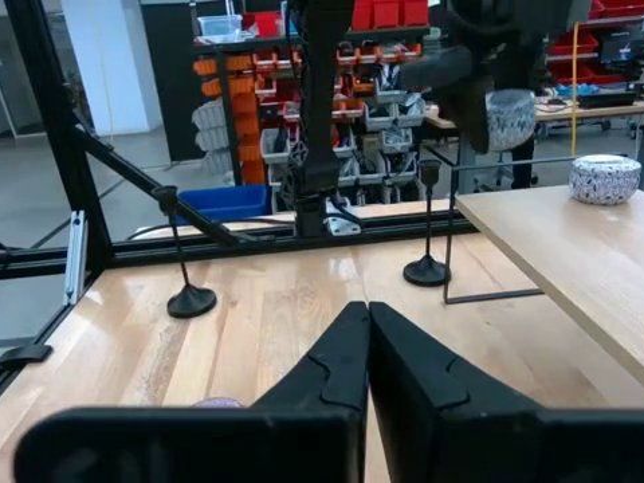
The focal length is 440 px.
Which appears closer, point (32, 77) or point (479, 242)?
point (32, 77)

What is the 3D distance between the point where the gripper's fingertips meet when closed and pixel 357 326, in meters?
0.021

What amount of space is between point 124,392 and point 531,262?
1.374ft

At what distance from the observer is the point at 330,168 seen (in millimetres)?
687

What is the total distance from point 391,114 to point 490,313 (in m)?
1.873

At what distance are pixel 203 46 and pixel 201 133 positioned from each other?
514 mm

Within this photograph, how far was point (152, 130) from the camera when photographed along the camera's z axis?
483.8cm

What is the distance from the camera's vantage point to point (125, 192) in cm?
363.9

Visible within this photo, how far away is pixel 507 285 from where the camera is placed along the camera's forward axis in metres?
0.597

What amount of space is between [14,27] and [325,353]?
2.390 feet

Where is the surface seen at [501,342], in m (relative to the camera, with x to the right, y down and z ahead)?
(0.201, 0.114, 0.485)

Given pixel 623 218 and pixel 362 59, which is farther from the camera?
pixel 362 59

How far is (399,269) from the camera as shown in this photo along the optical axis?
0.662 m

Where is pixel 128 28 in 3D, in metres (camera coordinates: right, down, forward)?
(-1.985, -2.176, 4.399)

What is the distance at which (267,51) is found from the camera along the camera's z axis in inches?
96.32

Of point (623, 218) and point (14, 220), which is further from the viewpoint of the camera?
point (14, 220)

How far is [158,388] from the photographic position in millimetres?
456

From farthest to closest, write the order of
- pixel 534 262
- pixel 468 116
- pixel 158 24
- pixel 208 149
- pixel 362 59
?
1. pixel 158 24
2. pixel 208 149
3. pixel 362 59
4. pixel 468 116
5. pixel 534 262

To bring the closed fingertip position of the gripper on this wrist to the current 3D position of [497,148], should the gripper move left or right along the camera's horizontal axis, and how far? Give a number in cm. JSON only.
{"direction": "right", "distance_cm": 15.4}

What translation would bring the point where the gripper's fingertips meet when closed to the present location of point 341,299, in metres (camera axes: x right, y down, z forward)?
(0.016, 0.061, 0.484)

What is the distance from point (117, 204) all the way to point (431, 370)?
3670 mm

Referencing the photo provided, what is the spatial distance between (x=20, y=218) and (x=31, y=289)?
9.310ft

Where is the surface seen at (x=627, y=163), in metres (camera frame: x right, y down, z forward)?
(0.313, -0.081, 0.442)

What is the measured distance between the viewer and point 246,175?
2754 mm

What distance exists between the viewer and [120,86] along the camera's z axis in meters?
4.593

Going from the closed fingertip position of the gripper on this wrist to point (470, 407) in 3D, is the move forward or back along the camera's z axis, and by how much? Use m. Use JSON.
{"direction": "back", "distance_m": 0.052}

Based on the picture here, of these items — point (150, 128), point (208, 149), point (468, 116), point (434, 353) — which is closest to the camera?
point (434, 353)
